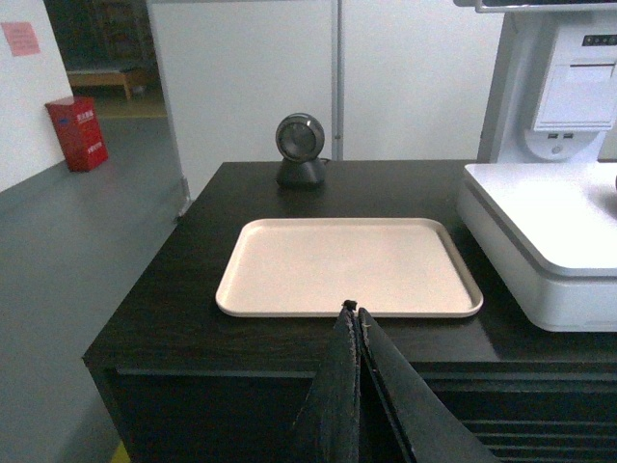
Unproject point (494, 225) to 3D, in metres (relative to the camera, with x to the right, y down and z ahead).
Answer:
(0.213, -0.018, 0.469)

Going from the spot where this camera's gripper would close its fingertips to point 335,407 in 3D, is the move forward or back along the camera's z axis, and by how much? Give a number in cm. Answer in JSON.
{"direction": "back", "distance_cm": 3.1}

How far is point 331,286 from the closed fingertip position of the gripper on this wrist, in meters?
0.378

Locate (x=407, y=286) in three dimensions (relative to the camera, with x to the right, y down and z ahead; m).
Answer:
(0.108, 0.056, 0.467)

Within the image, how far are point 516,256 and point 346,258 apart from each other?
20.9cm

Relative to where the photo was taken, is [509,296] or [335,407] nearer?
[335,407]

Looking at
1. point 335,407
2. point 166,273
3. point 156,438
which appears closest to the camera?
point 335,407

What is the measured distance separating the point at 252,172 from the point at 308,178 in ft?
0.503

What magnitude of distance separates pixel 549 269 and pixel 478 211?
17.3cm

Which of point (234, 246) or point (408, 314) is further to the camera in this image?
point (234, 246)

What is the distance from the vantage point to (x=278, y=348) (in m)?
0.392

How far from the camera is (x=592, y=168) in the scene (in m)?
0.565

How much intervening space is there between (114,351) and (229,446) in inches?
6.58

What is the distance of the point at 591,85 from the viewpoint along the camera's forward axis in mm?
564

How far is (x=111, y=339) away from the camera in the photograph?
1.331 feet

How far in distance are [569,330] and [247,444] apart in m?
0.356

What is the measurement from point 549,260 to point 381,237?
0.823ft

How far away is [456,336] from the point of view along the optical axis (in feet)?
1.294

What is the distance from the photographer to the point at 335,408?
0.226ft

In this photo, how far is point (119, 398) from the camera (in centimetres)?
41.3

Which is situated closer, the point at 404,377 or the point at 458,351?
the point at 404,377

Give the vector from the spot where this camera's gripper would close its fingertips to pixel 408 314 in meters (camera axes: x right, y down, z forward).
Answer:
(0.088, 0.058, 0.317)

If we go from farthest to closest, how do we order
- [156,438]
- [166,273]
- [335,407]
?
[166,273]
[156,438]
[335,407]

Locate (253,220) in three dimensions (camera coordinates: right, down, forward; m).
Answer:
(-0.106, -0.033, 0.640)

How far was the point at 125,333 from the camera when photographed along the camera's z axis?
1.355 feet

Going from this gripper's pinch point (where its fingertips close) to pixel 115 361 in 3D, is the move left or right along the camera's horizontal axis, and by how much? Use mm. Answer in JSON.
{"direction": "left", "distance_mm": 212}

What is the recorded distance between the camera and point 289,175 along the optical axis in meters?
0.744
